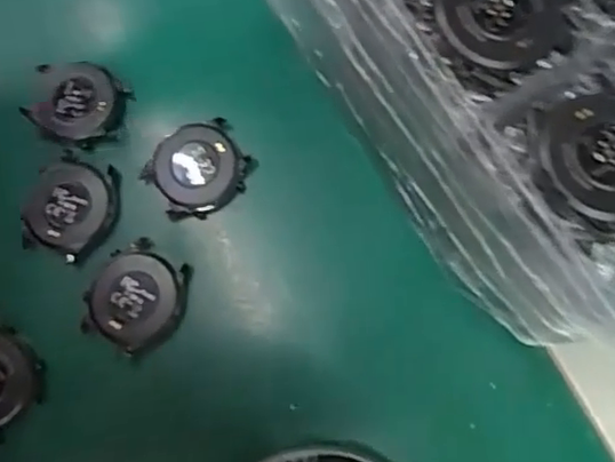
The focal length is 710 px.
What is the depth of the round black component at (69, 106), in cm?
37.7
